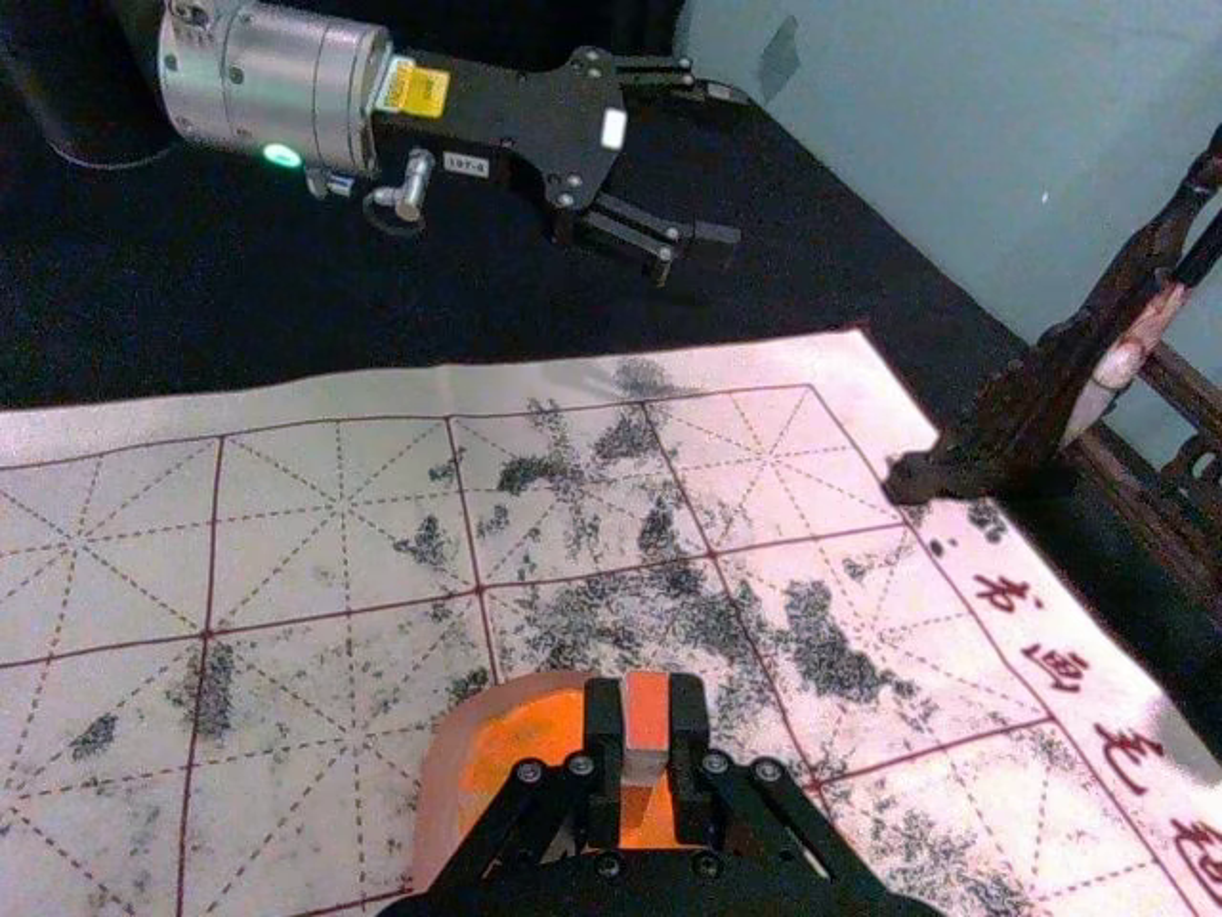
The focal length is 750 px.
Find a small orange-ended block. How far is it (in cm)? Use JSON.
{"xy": [646, 688], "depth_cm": 15.9}
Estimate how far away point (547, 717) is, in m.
0.244
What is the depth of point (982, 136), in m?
0.472
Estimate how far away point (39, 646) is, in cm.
26.0
